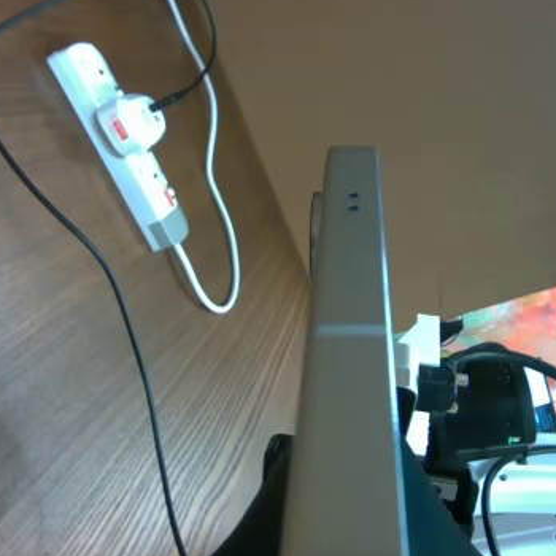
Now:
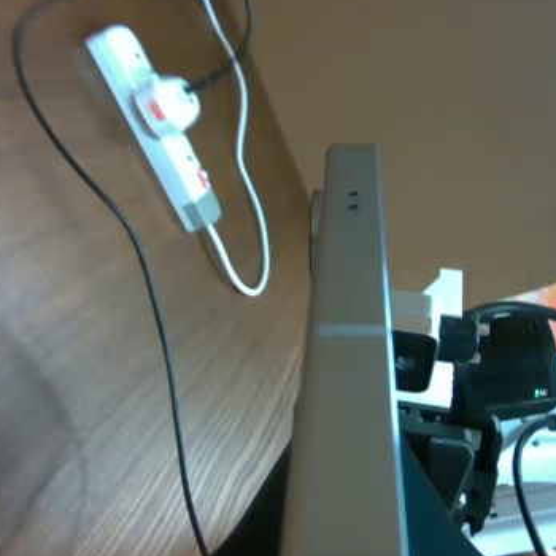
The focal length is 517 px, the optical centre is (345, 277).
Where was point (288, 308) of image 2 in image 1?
[256, 325]
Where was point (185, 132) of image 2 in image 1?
[151, 150]
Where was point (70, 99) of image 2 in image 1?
[29, 118]
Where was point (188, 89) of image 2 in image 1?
[153, 107]
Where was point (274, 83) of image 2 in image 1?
[245, 95]
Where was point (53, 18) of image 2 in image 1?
[11, 34]
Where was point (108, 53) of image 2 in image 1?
[70, 70]
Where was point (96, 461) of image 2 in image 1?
[52, 495]
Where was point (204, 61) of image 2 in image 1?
[172, 74]
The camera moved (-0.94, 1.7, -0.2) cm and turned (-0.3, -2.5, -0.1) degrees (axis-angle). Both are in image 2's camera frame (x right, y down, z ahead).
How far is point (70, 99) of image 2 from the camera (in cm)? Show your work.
Match in image 1: (29, 118)
Lens distortion: small
Corrected for the turn = (29, 118) rotated by (0.3, 2.5, 0.1) degrees = (59, 119)
Disparity in y = 119 - 99 = 20 px
Pixels from centre = 119 - 277 = -158 px
Depth = (focal length * move down - pixels from centre * move ahead) / disparity = (517 * 1.7 - (-158) * (-0.2)) / 20 = (878.9 - 31.6) / 20 = 847.3 / 20 = 42.4 cm
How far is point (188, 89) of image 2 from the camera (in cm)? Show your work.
Match in image 1: (153, 107)
Lens distortion: small
Corrected for the turn = (153, 107) rotated by (0.3, 2.5, 0.1) degrees = (178, 106)
Disparity in y = 106 - 89 = 17 px
Pixels from centre = 106 - 277 = -171 px
Depth = (focal length * move down - pixels from centre * move ahead) / disparity = (517 * 1.7 - (-171) * (-0.2)) / 17 = (878.9 - 34.2) / 17 = 844.7 / 17 = 49.7 cm
